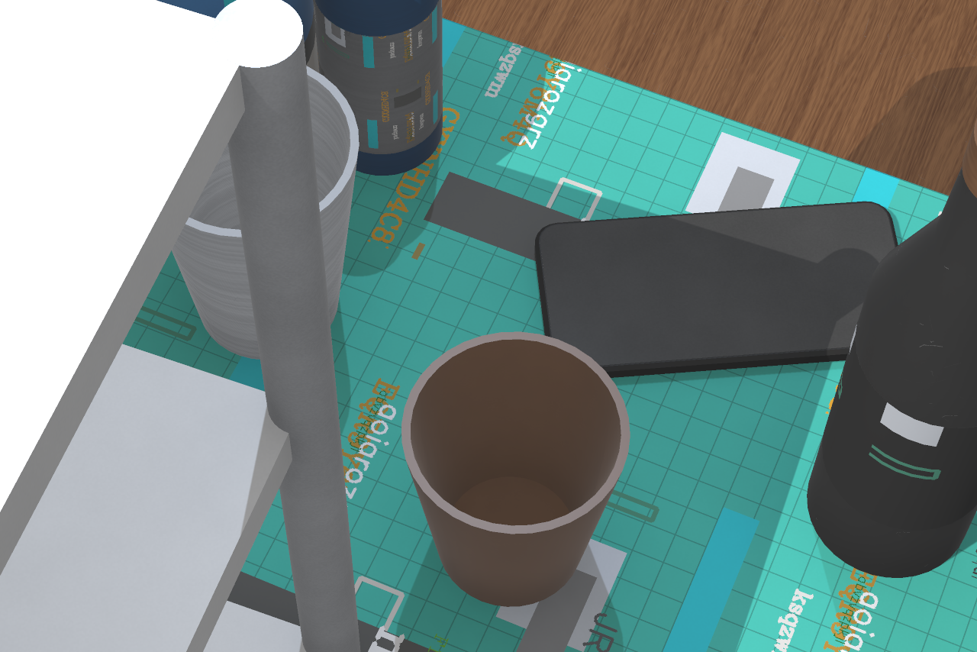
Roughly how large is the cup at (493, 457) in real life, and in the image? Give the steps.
Real size: about 7.4 cm
Endpoints: (403, 415), (604, 509)
Size in pixels = sqrt((604 - 403)^2 + (509 - 415)^2) = 222 px
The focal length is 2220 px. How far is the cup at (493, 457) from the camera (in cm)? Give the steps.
Depth = focal length * real size / size in pixels = 2220 * 7.4 / 222 = 74.0 cm
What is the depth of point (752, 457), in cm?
82.6
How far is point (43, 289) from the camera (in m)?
0.45
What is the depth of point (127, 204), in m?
0.46
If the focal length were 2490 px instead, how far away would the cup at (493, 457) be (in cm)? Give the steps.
Depth = focal length * real size / size in pixels = 2490 * 7.4 / 222 = 83.0 cm
